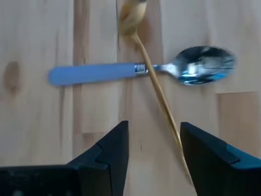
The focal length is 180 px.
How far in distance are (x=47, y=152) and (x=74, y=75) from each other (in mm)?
75

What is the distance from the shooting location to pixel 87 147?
162mm

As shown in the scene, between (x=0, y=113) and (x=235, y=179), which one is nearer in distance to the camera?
(x=235, y=179)

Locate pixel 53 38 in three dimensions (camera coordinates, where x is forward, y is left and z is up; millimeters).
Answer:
(178, 76, 58)

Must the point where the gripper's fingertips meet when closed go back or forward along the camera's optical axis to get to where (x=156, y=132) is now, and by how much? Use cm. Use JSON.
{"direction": "forward", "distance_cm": 4.5}

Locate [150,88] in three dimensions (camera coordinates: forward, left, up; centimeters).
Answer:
(15.8, -1.8, 0.9)

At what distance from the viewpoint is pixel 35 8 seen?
18.5 cm

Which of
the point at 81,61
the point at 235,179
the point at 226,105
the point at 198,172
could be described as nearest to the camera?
the point at 235,179

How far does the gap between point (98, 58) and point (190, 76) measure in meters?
0.087

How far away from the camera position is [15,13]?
0.617 feet

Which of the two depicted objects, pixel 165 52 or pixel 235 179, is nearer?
pixel 235 179

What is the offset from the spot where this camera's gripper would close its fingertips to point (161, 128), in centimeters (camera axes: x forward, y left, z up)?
(4.5, -0.9, -0.8)

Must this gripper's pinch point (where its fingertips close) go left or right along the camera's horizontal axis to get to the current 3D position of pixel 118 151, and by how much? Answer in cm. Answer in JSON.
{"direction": "left", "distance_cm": 2.3}

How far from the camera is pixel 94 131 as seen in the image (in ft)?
0.532

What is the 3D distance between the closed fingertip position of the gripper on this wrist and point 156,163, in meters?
0.057

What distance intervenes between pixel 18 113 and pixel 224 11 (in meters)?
0.217

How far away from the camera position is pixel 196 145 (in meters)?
0.079

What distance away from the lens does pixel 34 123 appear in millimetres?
172

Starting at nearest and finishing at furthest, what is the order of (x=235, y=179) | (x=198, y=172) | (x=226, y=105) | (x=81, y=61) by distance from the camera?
(x=235, y=179) → (x=198, y=172) → (x=226, y=105) → (x=81, y=61)

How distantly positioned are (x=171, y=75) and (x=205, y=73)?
0.030 metres

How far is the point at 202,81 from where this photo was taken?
14.6 cm

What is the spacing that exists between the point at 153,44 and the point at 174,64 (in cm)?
2.8

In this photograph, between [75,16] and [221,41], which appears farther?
[75,16]

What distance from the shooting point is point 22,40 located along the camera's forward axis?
0.602 feet

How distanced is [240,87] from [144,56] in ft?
0.292

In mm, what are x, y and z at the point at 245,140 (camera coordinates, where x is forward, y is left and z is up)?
(141, -97, -36)

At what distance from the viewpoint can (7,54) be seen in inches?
7.27
